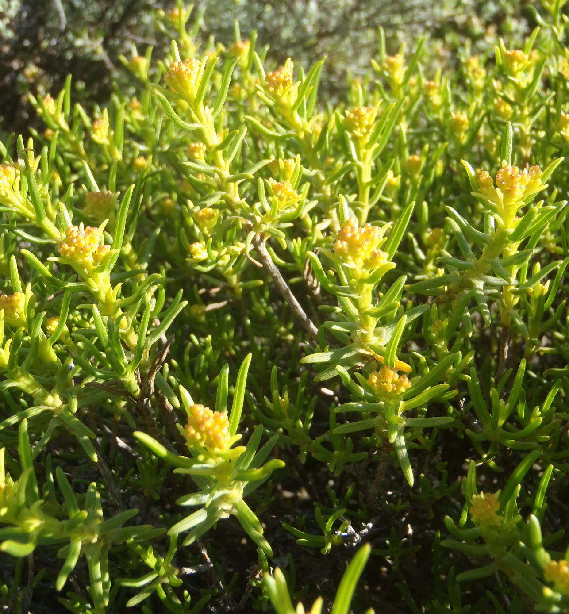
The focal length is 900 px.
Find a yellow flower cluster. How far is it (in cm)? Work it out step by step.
Position in the image: (510, 185)
Opposite edges: (480, 189), (540, 180)
Size in pixels = √((540 - 480)² + (189 - 180)²) = 61 px
True size ≈ 1.6 cm
Distance = focal length × true size / size in pixels = 900 × 1.6 / 61 = 23.6 cm
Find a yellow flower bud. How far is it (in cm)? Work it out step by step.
Position in the image: (359, 245)
Opposite edges: (339, 229), (384, 262)
Size in pixels = √((384 - 339)² + (262 - 229)²) = 56 px
True size ≈ 1.4 cm
Distance = focal length × true size / size in pixels = 900 × 1.4 / 56 = 22.5 cm
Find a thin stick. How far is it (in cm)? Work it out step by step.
Position in the image: (283, 286)
Opposite edges: (254, 238), (315, 339)
Size in pixels = √((315 - 254)² + (339 - 238)²) = 118 px
True size ≈ 3.7 cm
Distance = focal length × true size / size in pixels = 900 × 3.7 / 118 = 28.2 cm
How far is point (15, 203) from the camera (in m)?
0.252
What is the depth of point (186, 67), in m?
0.264
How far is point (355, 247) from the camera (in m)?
0.231
